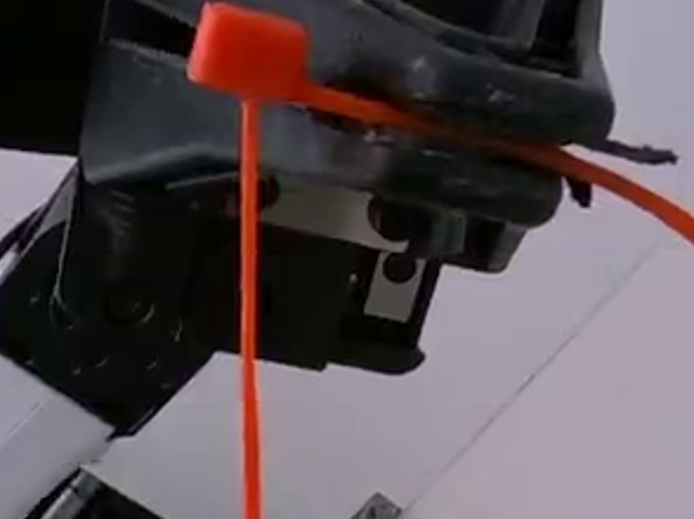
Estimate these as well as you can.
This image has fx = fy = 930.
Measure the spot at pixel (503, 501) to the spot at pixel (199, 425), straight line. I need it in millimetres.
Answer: 301mm
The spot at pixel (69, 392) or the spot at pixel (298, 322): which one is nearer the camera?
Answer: The spot at pixel (298, 322)
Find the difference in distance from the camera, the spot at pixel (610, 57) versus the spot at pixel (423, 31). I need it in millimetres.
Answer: 775mm
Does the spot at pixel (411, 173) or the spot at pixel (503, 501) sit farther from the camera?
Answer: The spot at pixel (503, 501)
